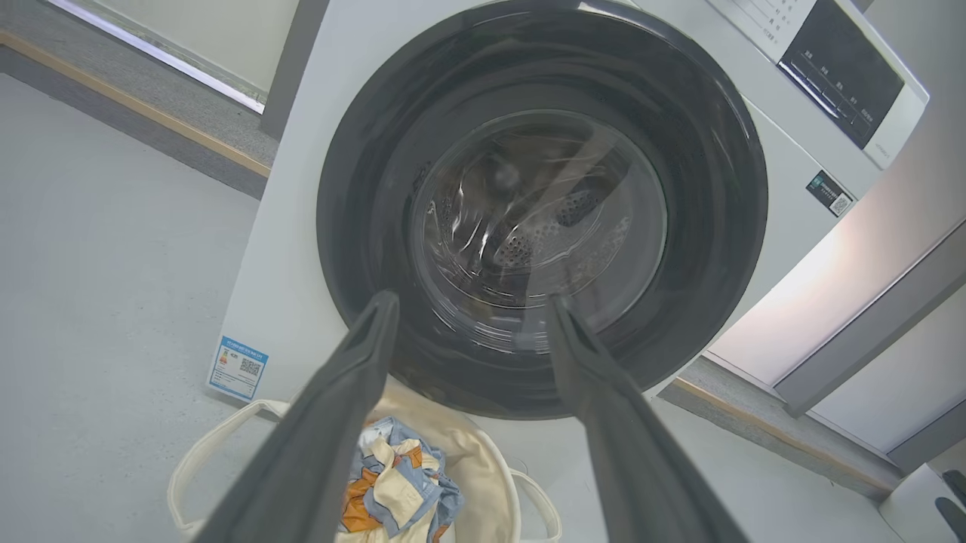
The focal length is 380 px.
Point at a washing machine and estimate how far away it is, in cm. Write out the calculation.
Pixel: (612, 153)
Edges: (296, 95), (764, 293)
Size in pixels = sqrt((764 - 296)**2 + (293 - 95)**2) = 508 px
Physical size ~ 58.2 cm
Distance from the camera = focal length * physical size / size in pixels = 380 * 58.2 / 508 = 43.5 cm
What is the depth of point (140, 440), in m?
0.476
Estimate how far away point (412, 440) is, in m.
0.497
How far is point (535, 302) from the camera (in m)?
0.516
